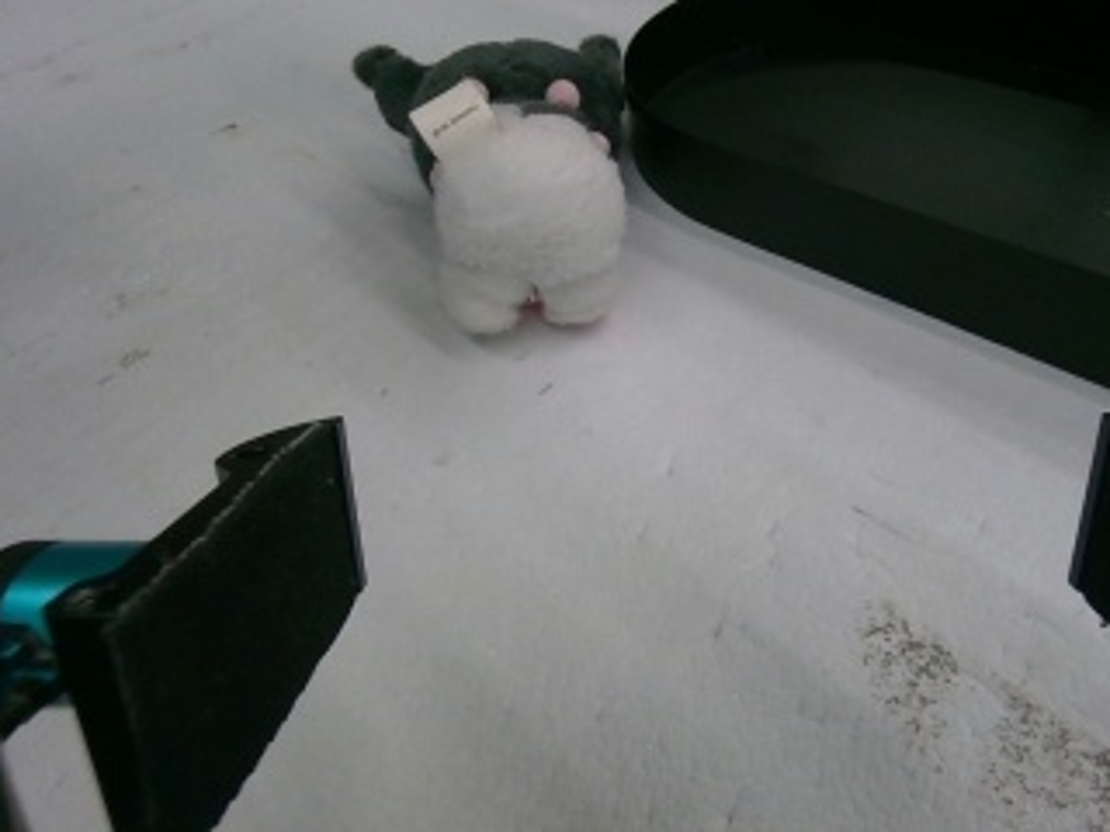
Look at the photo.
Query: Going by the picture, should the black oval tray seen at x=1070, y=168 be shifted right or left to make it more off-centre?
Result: right
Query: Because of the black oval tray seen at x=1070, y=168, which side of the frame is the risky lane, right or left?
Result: right
